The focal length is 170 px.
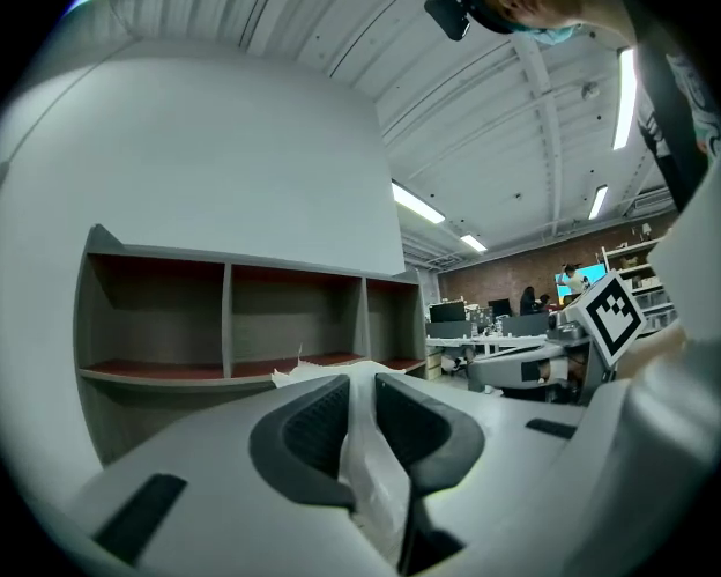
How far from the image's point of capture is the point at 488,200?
2089 millimetres

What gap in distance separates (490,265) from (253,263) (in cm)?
493.8

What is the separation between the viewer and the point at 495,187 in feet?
5.980

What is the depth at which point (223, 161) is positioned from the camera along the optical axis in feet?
1.192

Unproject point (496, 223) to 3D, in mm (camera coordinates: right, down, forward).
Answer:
(2530, -1221, 2668)

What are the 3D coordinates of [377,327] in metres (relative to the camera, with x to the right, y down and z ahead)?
(0.059, 0.138, 0.599)

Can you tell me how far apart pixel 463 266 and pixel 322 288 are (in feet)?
15.128

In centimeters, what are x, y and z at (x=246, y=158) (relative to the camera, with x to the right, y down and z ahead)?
(-34.8, -39.9, 40.7)

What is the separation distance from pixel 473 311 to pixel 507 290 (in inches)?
97.73

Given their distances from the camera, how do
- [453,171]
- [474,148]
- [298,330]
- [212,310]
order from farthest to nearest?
1. [453,171]
2. [474,148]
3. [298,330]
4. [212,310]

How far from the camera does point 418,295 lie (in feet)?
1.901

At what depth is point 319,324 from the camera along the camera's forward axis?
1.564 ft

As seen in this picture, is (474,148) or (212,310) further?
(474,148)

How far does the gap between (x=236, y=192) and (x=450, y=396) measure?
0.588m

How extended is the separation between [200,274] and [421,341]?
64.0 cm

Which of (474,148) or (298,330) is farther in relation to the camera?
(474,148)

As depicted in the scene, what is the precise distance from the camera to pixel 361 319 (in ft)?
1.421

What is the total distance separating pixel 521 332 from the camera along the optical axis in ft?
5.009

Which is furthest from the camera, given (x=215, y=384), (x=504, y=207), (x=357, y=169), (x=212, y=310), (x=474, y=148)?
(x=504, y=207)

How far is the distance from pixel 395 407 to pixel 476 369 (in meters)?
0.132

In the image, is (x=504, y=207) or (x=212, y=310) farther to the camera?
(x=504, y=207)

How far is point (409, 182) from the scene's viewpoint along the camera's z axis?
6.146ft

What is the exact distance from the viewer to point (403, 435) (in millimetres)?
75
